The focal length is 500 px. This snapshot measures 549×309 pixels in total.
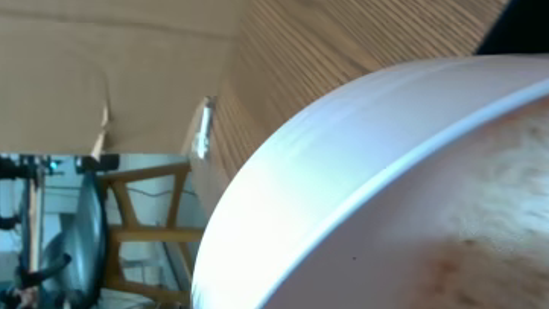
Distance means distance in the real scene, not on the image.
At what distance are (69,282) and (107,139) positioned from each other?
4.350ft

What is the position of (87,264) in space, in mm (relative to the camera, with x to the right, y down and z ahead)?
(-626, 368, 1580)

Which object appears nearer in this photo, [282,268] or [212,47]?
[282,268]

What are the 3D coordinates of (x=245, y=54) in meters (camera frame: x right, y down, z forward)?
(-0.028, -0.093, 0.460)

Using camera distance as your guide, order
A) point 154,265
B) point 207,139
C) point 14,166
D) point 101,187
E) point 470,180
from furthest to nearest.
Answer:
point 154,265 > point 14,166 > point 101,187 > point 207,139 > point 470,180

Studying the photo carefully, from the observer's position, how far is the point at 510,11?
0.196 meters

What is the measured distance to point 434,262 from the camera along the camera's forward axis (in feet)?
0.464

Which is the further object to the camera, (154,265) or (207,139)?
(154,265)

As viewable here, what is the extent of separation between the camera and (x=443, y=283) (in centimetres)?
14.3

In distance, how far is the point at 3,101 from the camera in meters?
0.414

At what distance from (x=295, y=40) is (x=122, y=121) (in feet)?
0.665

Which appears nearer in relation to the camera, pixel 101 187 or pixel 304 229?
pixel 304 229

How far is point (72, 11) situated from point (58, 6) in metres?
0.012

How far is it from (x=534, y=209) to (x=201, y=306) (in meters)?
0.090

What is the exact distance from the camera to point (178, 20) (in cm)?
43.9

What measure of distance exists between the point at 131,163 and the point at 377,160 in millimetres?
1997

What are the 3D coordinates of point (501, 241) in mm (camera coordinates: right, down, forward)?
(57, 22, 138)

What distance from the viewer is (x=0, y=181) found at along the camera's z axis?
2173mm

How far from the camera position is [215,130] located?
1.703ft

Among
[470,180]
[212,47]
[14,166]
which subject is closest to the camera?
[470,180]

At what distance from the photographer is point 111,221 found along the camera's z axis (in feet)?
5.837

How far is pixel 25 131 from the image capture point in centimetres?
44.4

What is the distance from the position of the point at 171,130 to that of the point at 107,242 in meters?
1.222
